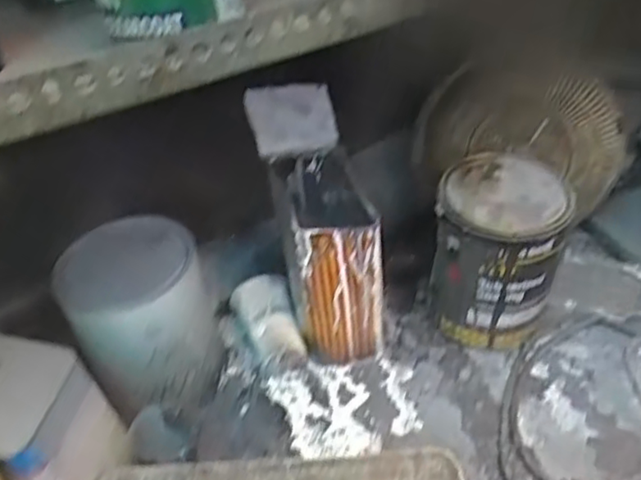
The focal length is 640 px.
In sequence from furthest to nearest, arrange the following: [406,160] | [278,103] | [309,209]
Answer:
[406,160]
[309,209]
[278,103]

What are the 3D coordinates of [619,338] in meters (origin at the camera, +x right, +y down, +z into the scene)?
(0.407, 0.134, 0.874)

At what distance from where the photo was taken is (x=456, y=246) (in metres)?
0.777

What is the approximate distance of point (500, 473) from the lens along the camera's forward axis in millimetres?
722

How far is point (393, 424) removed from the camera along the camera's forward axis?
2.613 ft

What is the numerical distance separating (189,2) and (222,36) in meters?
0.030

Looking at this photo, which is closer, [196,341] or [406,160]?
[196,341]

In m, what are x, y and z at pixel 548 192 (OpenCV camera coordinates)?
(0.278, -0.057, 0.781)

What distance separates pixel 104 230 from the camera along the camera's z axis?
2.311ft

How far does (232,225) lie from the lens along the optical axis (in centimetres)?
99.9

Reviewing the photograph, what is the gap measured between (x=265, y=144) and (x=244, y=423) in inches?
13.66

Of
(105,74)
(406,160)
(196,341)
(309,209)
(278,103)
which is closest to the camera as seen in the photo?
(105,74)

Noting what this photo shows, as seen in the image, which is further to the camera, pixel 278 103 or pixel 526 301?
pixel 526 301

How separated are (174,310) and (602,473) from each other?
0.516 meters

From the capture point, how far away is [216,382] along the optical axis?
0.837 metres

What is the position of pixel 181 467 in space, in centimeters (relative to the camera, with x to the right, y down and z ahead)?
(-13.5, 22.1, 62.4)

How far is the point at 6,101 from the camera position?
363 millimetres

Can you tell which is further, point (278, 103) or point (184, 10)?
point (278, 103)

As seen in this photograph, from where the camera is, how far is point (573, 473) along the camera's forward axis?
728 mm

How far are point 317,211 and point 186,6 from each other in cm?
49.9

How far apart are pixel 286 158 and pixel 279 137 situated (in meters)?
0.068

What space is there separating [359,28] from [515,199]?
1.279 ft

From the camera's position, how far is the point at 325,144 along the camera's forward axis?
0.754 metres
